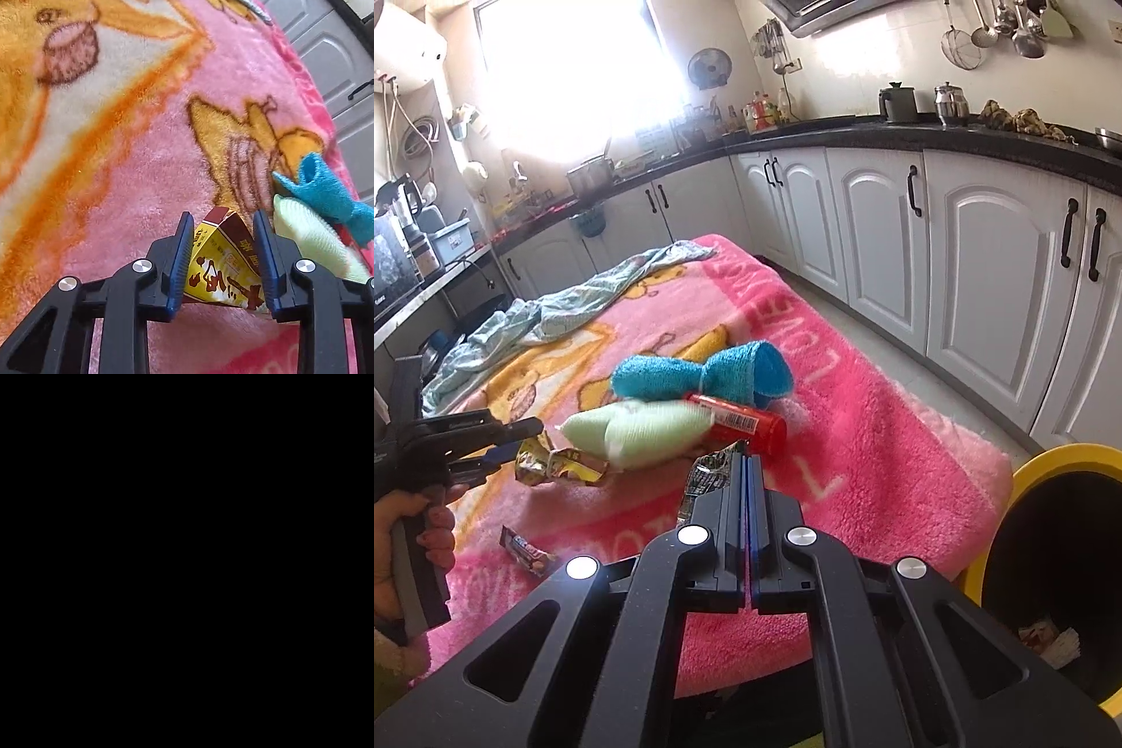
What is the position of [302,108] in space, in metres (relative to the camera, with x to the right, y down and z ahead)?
(0.170, -0.115, 0.327)

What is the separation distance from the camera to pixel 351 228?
22.4 cm

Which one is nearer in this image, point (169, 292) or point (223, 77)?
point (169, 292)

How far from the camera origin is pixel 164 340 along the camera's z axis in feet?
0.41

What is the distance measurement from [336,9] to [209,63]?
0.89 m

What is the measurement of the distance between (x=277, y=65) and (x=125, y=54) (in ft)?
0.86

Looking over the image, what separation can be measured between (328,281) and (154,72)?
0.20m

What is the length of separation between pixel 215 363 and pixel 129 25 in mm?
287

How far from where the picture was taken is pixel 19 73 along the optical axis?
5.08 inches

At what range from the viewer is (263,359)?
0.15 metres

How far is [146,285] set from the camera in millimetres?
81

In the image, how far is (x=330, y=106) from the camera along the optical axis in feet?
2.57

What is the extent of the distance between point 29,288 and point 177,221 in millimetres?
101

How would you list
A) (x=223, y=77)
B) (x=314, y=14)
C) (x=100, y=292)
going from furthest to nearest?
(x=314, y=14) > (x=223, y=77) > (x=100, y=292)

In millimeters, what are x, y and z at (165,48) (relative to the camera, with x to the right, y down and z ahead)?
(-24, -133, 214)

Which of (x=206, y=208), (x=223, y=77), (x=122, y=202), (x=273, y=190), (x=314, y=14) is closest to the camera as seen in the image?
(x=122, y=202)

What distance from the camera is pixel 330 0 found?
2.186 feet

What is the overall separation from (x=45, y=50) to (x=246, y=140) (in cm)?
19.3

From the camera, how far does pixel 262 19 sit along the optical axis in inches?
16.12

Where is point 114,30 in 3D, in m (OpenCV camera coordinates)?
(-0.071, -0.139, 0.187)

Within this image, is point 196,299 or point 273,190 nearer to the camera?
point 196,299

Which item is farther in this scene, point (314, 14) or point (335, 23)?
point (314, 14)

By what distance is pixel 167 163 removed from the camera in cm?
17.2
